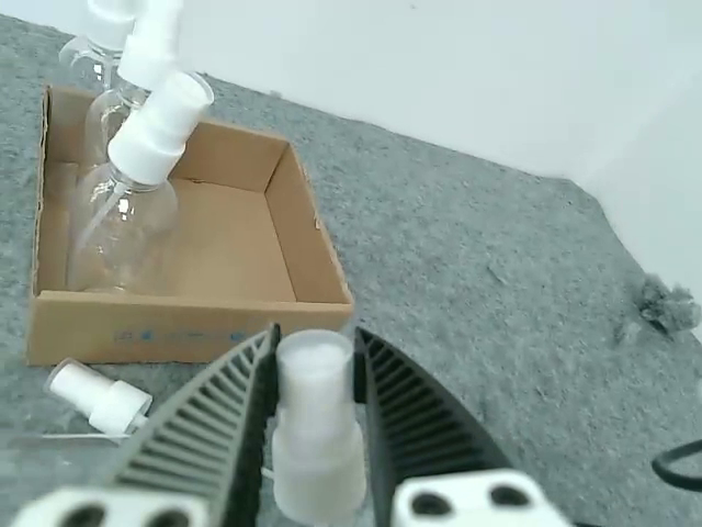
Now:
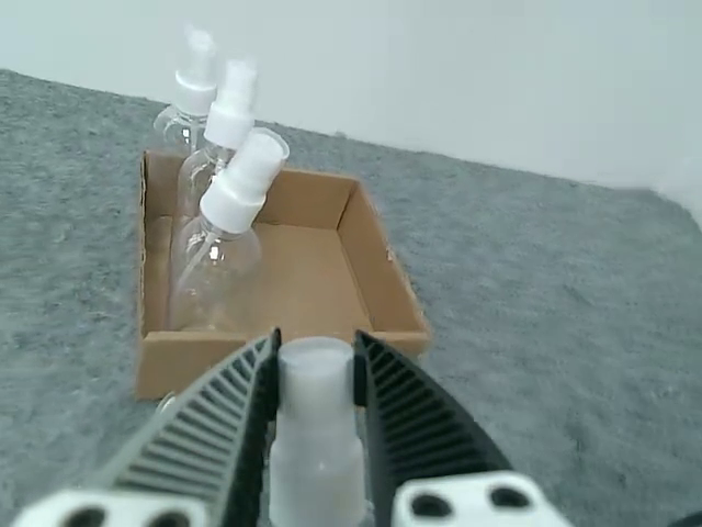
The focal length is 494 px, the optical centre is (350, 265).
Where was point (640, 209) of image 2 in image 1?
[555, 197]
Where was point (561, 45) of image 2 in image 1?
[499, 27]
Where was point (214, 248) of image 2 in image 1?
[123, 200]
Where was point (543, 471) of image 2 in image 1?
hidden
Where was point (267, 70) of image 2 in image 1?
[196, 12]
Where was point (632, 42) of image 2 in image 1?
[565, 33]
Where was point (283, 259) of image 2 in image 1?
[204, 220]
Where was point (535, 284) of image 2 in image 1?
[456, 262]
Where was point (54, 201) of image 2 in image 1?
out of view
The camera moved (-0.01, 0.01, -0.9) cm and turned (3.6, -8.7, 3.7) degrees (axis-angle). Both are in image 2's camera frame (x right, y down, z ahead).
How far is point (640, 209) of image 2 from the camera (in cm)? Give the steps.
Same point in image 1: (555, 197)
Lens distortion: small
Without the rotation = (555, 197) rotated by (-3.6, 8.7, -3.7) degrees = (643, 208)
Disparity in x = 643 - 640 = 3 px, too small to triangulate
Depth by eye ≈ 63.3 cm
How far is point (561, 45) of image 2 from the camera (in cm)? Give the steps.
Same point in image 1: (499, 27)
Lens distortion: small
Without the rotation = (499, 27) rotated by (-3.6, 8.7, -3.7) degrees = (564, 40)
Disparity in y = 40 - 45 = -5 px, too small to triangulate
Depth by eye ≈ 51.7 cm
